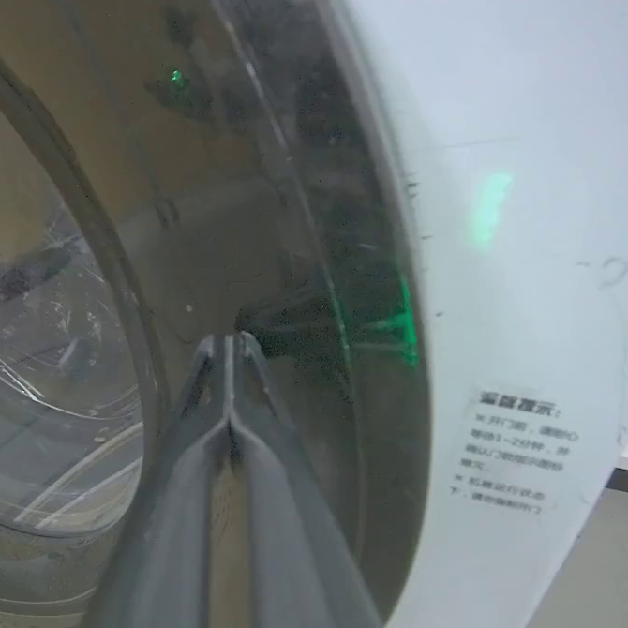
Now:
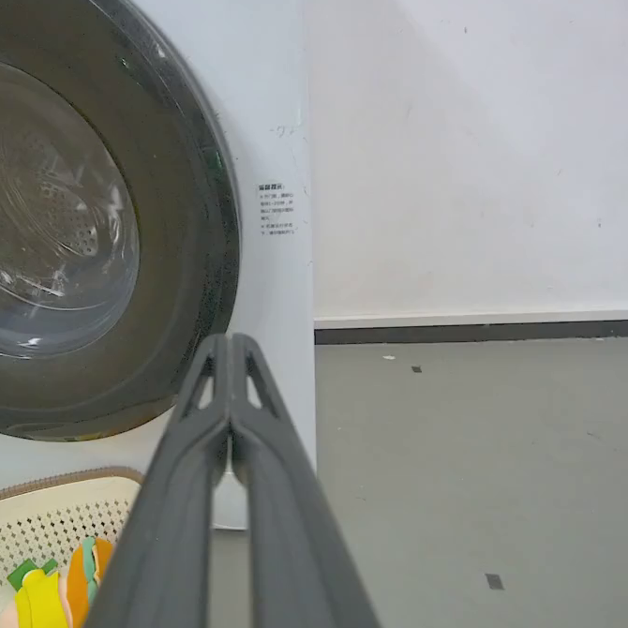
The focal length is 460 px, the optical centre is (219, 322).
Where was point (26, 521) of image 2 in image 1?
out of view
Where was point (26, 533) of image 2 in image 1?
out of view
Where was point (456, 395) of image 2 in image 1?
[617, 578]
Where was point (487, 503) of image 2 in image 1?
out of view
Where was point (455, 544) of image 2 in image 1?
out of view
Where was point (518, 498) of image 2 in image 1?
out of view
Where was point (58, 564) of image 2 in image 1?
out of view
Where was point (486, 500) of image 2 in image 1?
out of view
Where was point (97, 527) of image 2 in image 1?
out of view
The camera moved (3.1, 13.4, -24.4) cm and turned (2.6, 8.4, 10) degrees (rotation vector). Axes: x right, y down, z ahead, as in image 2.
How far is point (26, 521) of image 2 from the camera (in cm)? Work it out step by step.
Same point in image 1: out of view, so can't triangulate
Depth ≈ 59.7 cm
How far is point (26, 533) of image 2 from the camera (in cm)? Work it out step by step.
Same point in image 1: out of view, so can't triangulate
Depth ≈ 60.2 cm
